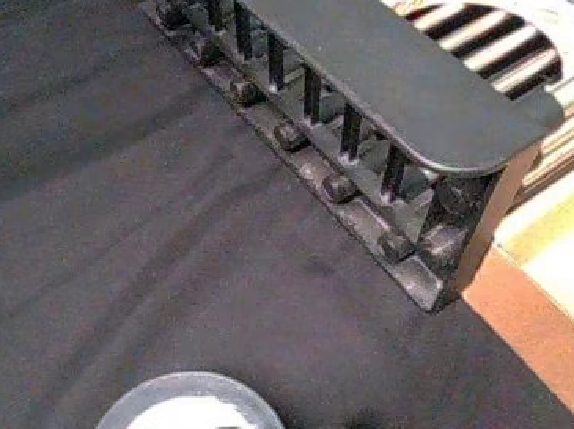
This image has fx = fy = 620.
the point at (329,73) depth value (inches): 6.3
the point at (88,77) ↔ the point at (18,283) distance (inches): 4.3
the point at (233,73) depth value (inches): 10.9
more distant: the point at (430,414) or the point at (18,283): point at (18,283)
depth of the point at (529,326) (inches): 7.6
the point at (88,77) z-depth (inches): 11.4
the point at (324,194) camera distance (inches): 9.5
